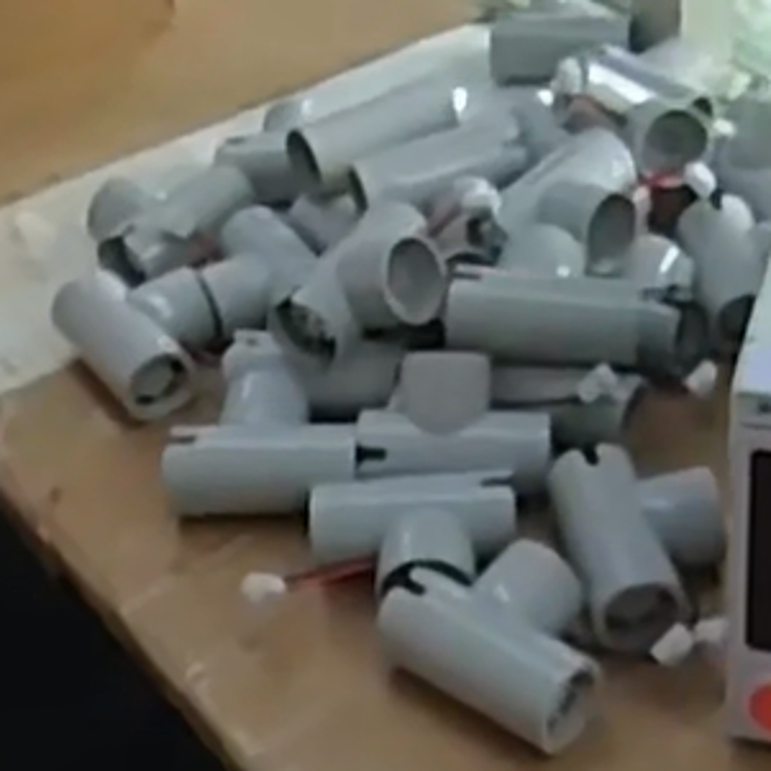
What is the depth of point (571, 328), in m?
0.67
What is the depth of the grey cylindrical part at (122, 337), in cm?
73.7
